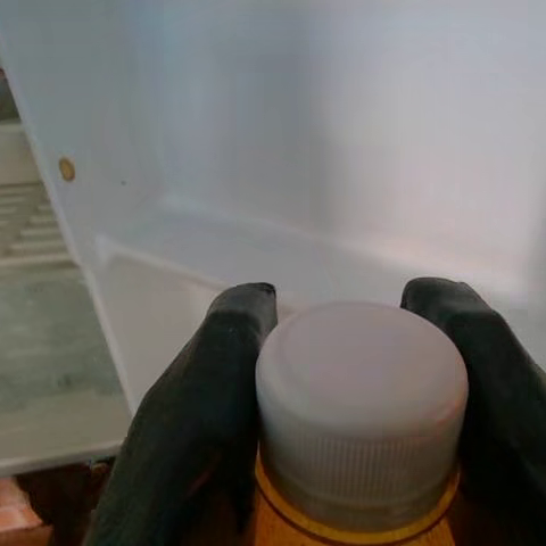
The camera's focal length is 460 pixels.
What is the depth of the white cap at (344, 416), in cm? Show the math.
Real size ≈ 2.6 cm
Edge pixels: (262, 416), (462, 416)
Size in the image = 462 − 262 = 200 px
Distance = focal length × real size ÷ size in the image = 460 × 2.6 ÷ 200 = 6.0 cm
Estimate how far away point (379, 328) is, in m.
0.068
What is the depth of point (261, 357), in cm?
6.5
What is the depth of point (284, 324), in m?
0.070
